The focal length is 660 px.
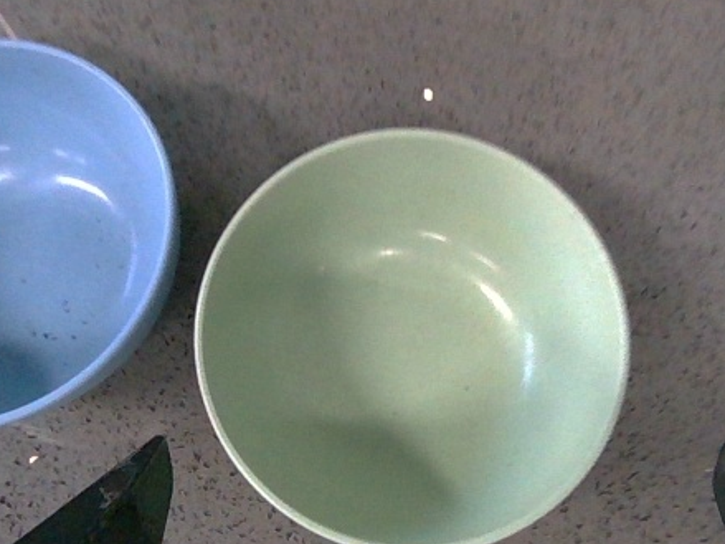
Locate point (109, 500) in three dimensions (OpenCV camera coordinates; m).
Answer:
(-0.032, 0.029, 0.081)

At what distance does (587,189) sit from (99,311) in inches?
7.72

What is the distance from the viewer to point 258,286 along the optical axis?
0.223m

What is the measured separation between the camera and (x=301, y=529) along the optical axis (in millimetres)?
226

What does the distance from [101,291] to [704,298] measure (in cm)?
23.1

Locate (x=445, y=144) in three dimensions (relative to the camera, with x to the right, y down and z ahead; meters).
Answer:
(0.027, -0.041, 0.216)

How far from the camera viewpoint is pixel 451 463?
230 millimetres

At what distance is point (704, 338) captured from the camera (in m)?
0.246

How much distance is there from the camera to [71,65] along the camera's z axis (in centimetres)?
22.9

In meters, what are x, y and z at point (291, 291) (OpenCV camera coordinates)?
(-0.026, 0.007, 0.239)

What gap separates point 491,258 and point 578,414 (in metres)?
0.063

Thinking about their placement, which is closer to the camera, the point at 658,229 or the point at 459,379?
the point at 459,379

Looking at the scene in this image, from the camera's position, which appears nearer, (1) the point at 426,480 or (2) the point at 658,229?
(1) the point at 426,480

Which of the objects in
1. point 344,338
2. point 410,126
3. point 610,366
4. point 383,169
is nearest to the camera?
point 610,366

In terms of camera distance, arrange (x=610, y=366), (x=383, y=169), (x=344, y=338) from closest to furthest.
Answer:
(x=610, y=366) < (x=383, y=169) < (x=344, y=338)

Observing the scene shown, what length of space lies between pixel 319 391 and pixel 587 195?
132 mm

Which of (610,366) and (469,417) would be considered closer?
(610,366)

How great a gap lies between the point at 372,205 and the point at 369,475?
93 millimetres

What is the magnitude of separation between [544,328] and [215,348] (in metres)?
0.112

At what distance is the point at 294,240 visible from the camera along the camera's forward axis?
0.750 ft

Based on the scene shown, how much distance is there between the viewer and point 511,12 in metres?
0.291

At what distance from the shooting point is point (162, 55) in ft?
0.929

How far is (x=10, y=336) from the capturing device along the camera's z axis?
246mm
